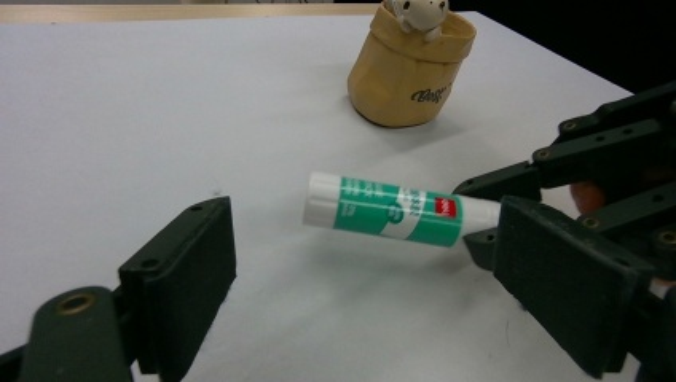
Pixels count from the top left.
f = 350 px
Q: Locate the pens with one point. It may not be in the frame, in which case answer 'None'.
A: None
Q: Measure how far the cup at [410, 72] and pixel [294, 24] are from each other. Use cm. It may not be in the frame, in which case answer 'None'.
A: about 21.6 cm
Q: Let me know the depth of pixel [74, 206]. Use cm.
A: about 17.1 cm
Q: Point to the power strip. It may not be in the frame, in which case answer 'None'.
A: None
